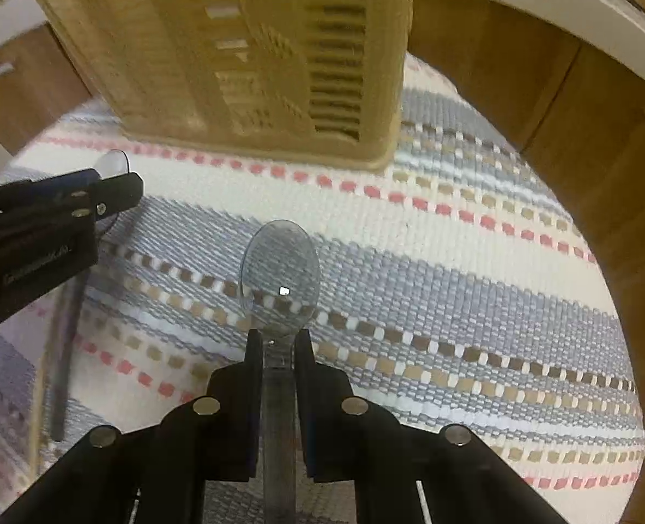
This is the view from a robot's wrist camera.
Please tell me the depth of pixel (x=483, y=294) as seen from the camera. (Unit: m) Approximately 0.151 m.
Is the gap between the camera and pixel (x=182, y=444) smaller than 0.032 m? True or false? False
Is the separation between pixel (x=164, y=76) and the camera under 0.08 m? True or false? False
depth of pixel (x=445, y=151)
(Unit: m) Depth: 0.182 m.
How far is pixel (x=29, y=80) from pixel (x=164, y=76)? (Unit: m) Approximately 0.450 m.
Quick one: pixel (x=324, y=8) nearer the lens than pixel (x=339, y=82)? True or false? True
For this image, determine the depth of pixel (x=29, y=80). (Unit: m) Estimated at 0.311 m.
